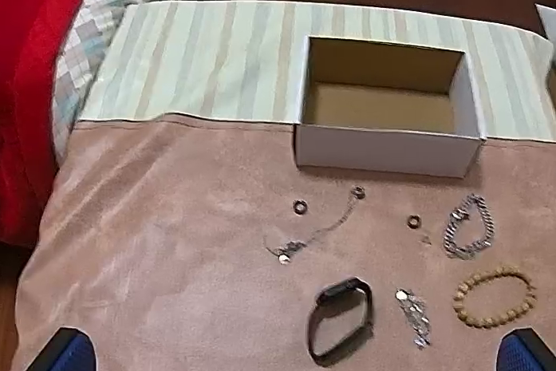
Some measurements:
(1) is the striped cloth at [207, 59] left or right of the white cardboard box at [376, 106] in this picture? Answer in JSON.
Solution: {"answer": "left"}
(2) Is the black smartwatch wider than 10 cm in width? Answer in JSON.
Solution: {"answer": false}
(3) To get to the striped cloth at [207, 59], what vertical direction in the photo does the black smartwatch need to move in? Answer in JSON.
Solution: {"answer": "up"}
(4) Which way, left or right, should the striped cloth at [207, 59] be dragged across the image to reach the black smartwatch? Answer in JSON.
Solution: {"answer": "right"}
